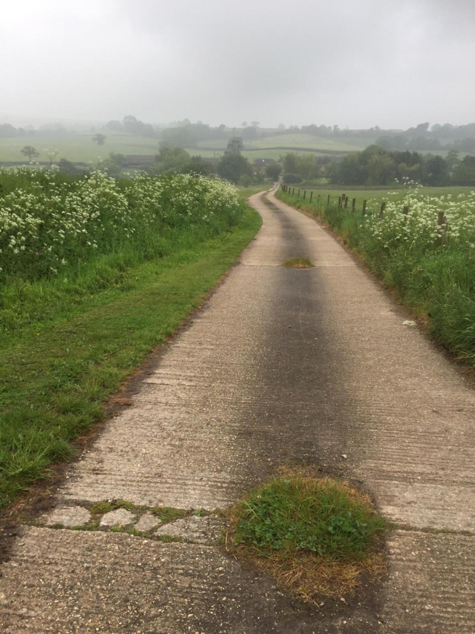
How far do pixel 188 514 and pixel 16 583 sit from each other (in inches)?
40.0

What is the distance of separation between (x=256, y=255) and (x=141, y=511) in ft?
36.2

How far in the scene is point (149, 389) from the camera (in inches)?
182

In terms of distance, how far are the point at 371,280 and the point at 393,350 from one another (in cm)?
483

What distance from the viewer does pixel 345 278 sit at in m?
10.6

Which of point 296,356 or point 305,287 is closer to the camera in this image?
point 296,356

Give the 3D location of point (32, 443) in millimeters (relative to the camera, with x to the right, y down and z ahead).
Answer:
(-1613, 992, 3434)

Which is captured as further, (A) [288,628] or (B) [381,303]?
(B) [381,303]

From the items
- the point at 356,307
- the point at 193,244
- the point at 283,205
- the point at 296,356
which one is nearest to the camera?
the point at 296,356

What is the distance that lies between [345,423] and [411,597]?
5.85ft

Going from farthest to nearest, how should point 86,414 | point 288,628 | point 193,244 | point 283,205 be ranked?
point 283,205 → point 193,244 → point 86,414 → point 288,628

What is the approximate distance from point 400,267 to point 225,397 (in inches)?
239

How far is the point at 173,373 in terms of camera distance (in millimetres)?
5035

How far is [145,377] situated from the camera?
4910 mm

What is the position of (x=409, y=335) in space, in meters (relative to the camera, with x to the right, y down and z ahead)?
(2.59, 0.28, 6.57)

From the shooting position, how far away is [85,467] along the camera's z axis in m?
3.34

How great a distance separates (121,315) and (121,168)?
25.1 meters

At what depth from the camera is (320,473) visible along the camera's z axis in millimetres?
3268

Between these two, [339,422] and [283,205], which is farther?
[283,205]

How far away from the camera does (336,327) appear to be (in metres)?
6.87

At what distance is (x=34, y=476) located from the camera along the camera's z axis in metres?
3.16

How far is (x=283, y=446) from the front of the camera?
362 centimetres

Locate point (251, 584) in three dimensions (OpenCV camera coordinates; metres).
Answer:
(0.08, 1.46, 2.38)
